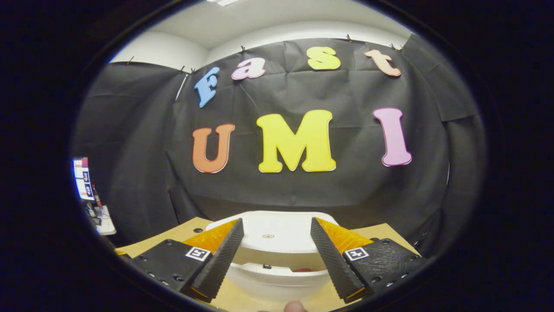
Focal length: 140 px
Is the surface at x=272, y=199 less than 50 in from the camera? yes
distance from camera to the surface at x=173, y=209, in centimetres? It's roughly 78.2 cm from the lens.
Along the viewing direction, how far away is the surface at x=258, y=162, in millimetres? 651 mm from the camera.
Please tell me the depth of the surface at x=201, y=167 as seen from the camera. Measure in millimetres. 724 mm or so.
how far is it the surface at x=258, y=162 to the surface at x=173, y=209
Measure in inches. ~33.5 in
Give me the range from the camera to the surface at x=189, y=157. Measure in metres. Close to 0.750 m.
